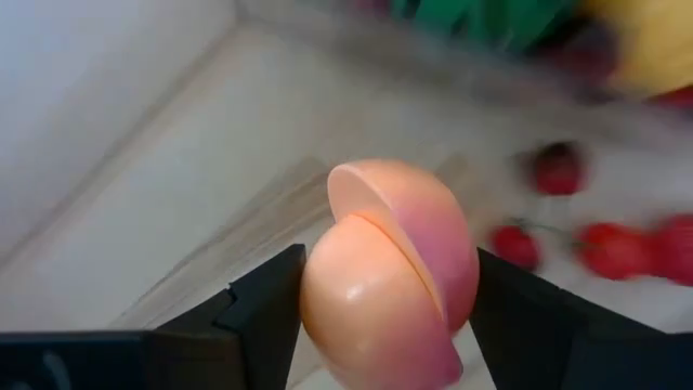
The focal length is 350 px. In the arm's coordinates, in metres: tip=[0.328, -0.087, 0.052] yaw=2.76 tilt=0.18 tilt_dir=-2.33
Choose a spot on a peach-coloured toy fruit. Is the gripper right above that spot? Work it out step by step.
Peach-coloured toy fruit: pixel (388, 288)
Going straight down, the gripper lands at: (381, 259)
Offset right in the picture ≈ -0.003 m
Offset up in the picture ≈ 0.003 m
Picture right, in the arm's axes = (cos(yaw), sin(yaw)) = (cos(2.76), sin(2.76)) = (-0.928, 0.372)
Picture up, in the arm's axes = (-sin(yaw), cos(yaw)) = (-0.372, -0.928)
Move = offset right × picture right + offset up × picture up = -0.003 × (-0.928, 0.372) + 0.003 × (-0.372, -0.928) = (0.002, -0.004) m
Goal = tip + move = (0.328, -0.087) + (0.002, -0.004) = (0.330, -0.091) m
Distance to move = √(0.002² + (-0.004)²) = 0.004 m
Lined up (within 0.02 m)? 0.004 < 0.02, so yes
